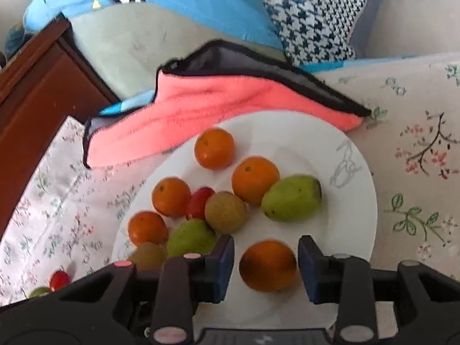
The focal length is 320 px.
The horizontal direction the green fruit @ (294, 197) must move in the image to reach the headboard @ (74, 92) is left.
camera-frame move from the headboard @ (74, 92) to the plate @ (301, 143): 33.4 centimetres to the right, 10.6 centimetres down and 21.1 centimetres back
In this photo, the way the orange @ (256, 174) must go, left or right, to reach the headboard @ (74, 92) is left.
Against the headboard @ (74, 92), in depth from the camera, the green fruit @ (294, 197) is closer.
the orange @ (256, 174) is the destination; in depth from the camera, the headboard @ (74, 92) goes closer
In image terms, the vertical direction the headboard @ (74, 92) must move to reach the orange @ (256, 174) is down.
